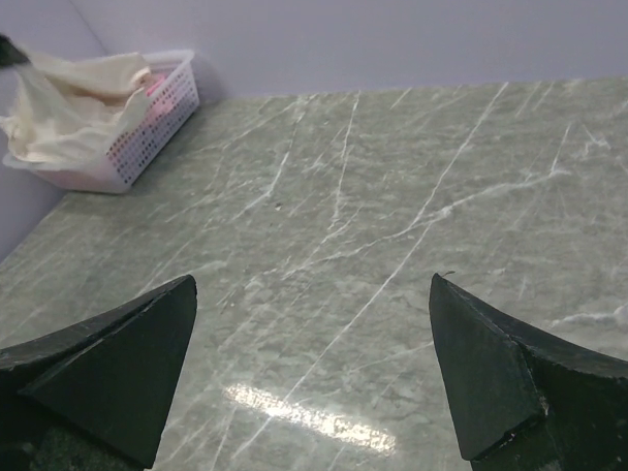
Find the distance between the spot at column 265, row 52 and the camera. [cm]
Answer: 74.8 centimeters
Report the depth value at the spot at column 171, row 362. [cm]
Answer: 12.7 centimeters
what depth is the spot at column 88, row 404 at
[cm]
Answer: 8.4 centimeters
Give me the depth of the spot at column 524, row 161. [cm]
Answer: 49.9 centimeters
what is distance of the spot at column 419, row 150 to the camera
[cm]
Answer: 57.3 centimeters
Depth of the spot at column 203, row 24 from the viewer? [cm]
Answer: 75.9 centimeters
